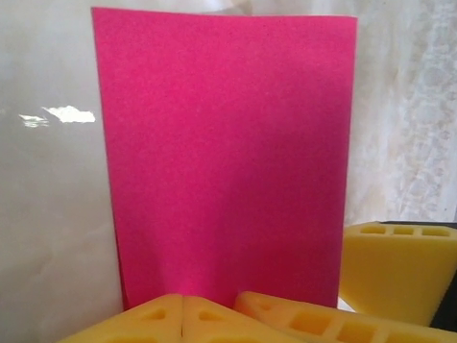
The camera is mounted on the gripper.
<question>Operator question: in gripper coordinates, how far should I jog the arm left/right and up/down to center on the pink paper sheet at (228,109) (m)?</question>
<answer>right 0.012 meters, up 0.044 meters</answer>
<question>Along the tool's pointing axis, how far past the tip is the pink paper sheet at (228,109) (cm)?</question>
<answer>2.9 centimeters</answer>
